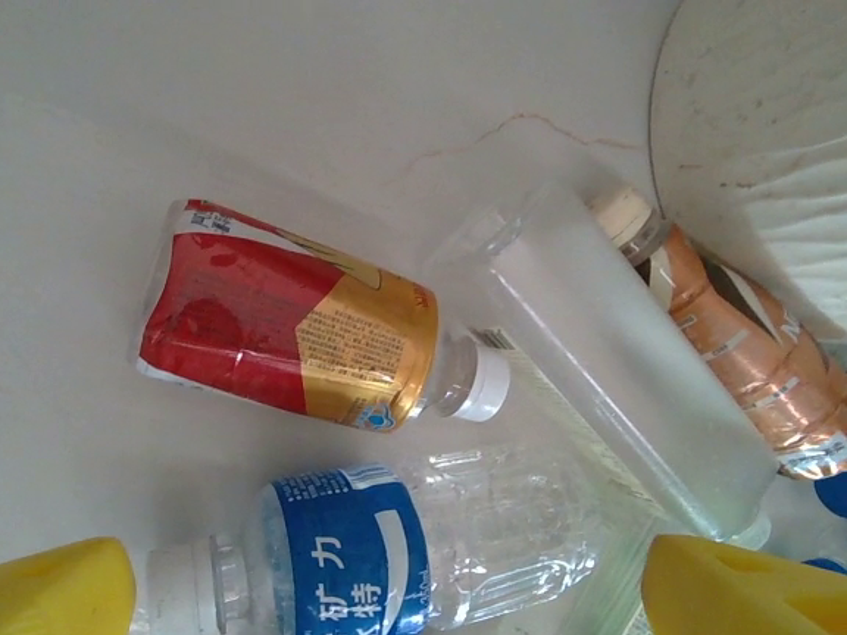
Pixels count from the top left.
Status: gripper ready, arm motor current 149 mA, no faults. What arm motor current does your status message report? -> The arm motor current is reported as 149 mA.
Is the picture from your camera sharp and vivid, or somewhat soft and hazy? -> It looks somewhat soft and hazy.
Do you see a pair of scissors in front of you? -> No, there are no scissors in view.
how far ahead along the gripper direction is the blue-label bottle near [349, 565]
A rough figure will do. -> 7 centimetres
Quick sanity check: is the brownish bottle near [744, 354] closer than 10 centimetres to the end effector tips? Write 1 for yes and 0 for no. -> 0
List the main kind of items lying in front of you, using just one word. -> Bottles
